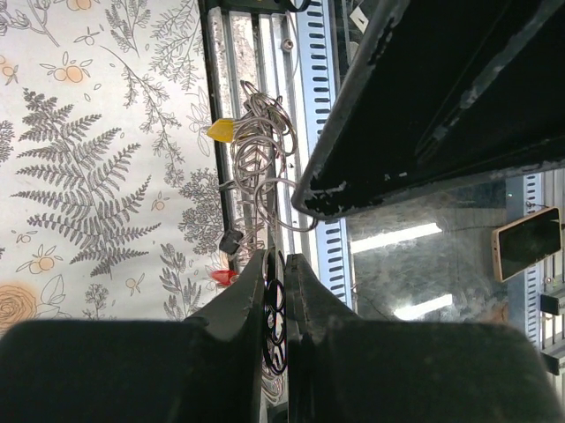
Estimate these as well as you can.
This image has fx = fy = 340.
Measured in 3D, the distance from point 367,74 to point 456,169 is 3 cm.
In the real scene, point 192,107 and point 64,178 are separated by 12 cm, point to point.
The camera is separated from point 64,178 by 28 cm.
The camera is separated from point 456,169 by 8 cm.
